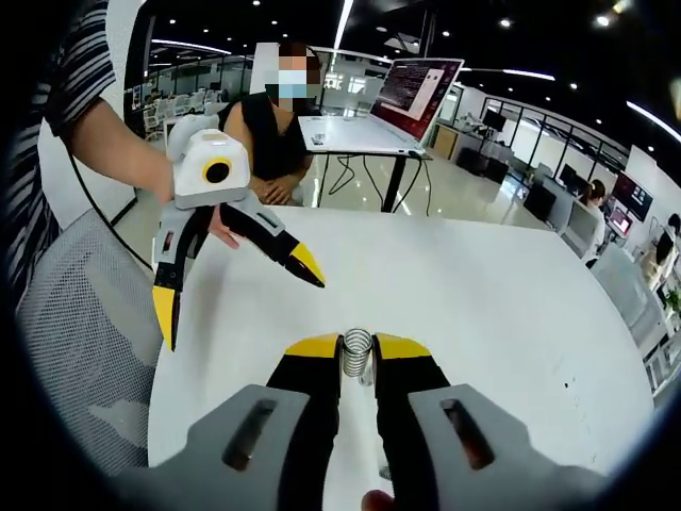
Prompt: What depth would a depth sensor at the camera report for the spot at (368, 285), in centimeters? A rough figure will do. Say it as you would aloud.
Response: thirty-five centimetres

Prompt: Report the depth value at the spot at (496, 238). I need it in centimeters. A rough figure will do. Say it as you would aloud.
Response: fifty-eight centimetres

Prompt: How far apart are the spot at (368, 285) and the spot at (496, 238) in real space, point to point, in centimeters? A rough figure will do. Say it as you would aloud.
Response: forty-eight centimetres

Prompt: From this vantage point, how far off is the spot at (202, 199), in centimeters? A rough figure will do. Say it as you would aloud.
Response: seventeen centimetres

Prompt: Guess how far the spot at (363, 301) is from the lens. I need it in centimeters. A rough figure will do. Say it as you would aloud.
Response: thirty-two centimetres

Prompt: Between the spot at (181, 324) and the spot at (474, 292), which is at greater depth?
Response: the spot at (474, 292)

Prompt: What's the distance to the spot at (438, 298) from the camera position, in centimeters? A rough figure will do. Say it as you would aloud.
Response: thirty-five centimetres

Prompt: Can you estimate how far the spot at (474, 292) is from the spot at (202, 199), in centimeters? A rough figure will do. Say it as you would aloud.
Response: forty-four centimetres

